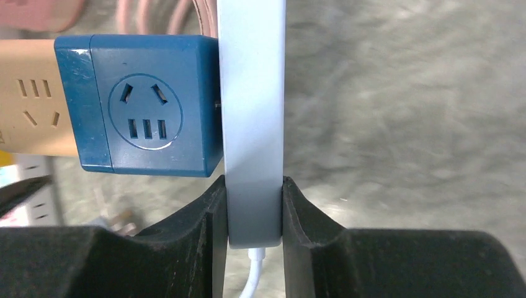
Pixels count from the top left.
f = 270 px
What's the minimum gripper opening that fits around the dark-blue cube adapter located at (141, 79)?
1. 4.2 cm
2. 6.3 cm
2
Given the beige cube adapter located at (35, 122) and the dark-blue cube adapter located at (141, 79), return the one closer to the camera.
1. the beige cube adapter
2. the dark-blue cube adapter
2
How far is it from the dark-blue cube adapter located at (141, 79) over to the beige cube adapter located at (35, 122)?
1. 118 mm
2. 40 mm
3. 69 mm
3
